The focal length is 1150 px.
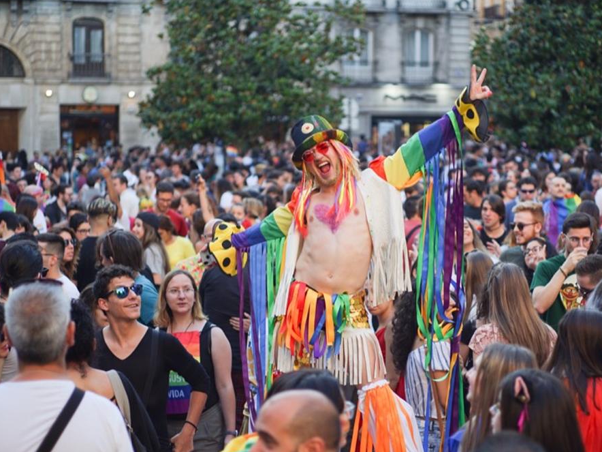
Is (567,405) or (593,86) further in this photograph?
(593,86)

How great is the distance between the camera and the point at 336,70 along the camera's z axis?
4108cm

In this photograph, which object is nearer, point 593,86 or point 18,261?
point 18,261

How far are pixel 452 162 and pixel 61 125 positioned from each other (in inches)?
1421

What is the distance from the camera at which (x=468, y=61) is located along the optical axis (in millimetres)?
43417

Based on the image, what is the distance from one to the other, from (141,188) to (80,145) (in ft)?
88.2

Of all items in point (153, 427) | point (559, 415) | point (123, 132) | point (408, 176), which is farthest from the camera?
point (123, 132)

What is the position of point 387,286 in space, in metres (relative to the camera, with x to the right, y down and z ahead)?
(0.46, 0.33, 6.13)

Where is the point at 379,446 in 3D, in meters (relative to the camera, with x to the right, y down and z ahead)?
(0.39, 1.09, 5.65)

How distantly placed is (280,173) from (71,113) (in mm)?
26127

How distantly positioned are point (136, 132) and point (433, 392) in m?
35.8

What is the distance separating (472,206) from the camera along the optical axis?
37.6ft

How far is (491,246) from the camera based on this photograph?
9.48 metres

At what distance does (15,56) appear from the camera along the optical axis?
4005 centimetres

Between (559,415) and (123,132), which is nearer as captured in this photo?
(559,415)

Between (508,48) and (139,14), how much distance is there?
69.0 ft

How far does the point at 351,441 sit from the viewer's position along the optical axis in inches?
227

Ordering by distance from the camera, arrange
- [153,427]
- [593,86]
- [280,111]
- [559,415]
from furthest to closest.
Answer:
[280,111] > [593,86] > [153,427] > [559,415]

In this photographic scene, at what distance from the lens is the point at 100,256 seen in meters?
7.55

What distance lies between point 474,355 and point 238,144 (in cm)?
2210

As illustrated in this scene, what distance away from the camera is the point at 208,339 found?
249 inches

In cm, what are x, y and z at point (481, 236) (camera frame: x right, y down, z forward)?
(158, 9, 997)

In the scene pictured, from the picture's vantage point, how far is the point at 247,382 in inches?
254
